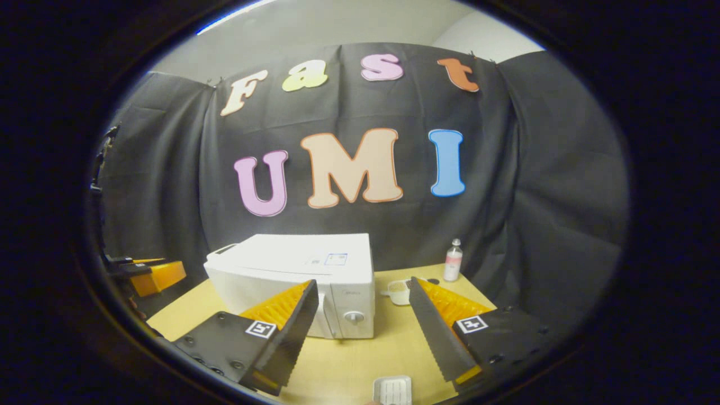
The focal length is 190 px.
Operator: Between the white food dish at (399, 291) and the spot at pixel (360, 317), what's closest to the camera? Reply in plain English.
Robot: The spot at pixel (360, 317) is nearer.
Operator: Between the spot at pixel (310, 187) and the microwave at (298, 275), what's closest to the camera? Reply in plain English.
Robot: The microwave at (298, 275) is nearer.
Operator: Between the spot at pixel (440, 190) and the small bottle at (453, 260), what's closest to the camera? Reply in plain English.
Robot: The small bottle at (453, 260) is nearer.
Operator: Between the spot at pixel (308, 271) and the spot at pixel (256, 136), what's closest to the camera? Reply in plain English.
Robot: The spot at pixel (308, 271) is nearer.
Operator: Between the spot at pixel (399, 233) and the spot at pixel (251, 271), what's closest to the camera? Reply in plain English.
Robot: The spot at pixel (251, 271) is nearer.
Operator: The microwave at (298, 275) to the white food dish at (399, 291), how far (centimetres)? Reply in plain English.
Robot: Just about 41.0cm.
